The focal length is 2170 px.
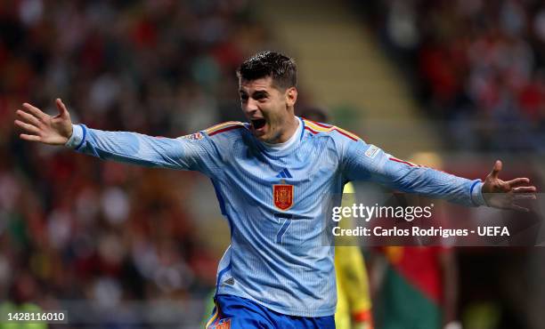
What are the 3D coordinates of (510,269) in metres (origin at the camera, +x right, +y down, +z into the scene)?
(3.33, 1.48, 30.37)

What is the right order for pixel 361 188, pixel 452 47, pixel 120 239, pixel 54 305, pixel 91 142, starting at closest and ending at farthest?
pixel 91 142, pixel 361 188, pixel 54 305, pixel 120 239, pixel 452 47

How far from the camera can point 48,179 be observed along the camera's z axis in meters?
27.4

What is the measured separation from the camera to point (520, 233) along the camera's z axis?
12.4 m

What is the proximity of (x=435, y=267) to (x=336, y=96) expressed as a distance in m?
19.8

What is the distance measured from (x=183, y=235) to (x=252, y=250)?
15945mm

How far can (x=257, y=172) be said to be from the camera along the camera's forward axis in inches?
459

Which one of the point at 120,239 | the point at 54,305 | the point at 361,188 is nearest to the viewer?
the point at 361,188

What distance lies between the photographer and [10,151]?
27.5 meters

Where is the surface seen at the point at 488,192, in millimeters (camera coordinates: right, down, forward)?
(1123, 146, 11297)

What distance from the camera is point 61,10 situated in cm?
3216

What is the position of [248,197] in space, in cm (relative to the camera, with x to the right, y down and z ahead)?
(-13, 18, 1164)

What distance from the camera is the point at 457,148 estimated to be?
1220 inches

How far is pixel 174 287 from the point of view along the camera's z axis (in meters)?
25.8

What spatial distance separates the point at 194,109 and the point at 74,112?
2.02 m

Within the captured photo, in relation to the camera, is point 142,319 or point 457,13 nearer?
point 142,319

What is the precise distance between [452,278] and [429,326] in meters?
0.41

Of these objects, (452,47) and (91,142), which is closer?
(91,142)

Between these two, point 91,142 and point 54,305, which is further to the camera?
point 54,305

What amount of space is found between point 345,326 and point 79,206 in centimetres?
1192

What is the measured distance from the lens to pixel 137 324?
22625mm

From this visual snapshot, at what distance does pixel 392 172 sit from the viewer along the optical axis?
456 inches

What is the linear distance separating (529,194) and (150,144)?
2.08 metres
